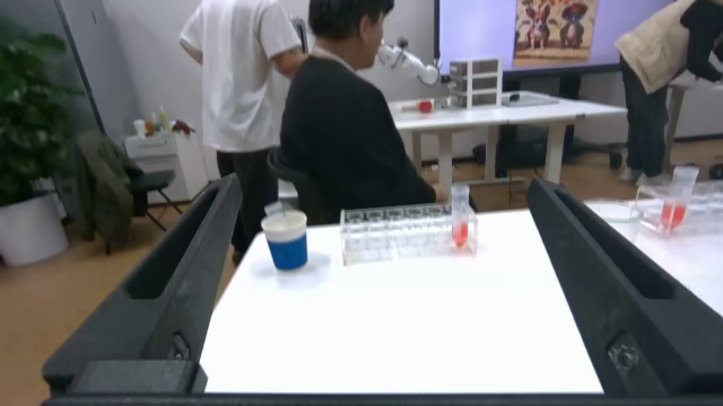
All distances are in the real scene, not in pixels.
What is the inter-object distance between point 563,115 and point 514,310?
5.284 feet

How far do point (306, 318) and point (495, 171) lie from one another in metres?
3.00

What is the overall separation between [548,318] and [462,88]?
1965mm

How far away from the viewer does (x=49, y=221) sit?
2.37 meters

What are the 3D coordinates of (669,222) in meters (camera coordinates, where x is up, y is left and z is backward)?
(-0.037, -0.551, -0.633)

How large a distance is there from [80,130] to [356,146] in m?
2.69

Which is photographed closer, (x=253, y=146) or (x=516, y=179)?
(x=253, y=146)

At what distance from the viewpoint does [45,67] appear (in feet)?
8.38

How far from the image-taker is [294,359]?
456 mm

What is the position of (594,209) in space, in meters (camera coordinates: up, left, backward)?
(-0.016, -0.514, -0.775)

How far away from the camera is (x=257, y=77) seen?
156.8cm

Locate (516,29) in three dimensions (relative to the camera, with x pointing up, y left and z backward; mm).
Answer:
(1382, -1300, -2904)

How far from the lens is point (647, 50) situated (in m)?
2.40

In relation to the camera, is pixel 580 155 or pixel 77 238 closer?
pixel 77 238

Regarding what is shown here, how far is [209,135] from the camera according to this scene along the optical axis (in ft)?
5.61

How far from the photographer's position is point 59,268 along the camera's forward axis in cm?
225.6

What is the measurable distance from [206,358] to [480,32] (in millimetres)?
3133

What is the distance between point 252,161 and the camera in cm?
166.7

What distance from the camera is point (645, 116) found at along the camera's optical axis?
100.53 inches

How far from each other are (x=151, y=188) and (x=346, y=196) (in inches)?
77.86

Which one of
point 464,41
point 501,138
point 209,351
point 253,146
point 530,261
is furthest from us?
point 501,138

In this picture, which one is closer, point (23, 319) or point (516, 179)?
point (23, 319)

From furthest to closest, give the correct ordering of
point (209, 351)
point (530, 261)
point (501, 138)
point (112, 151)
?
point (501, 138)
point (112, 151)
point (530, 261)
point (209, 351)
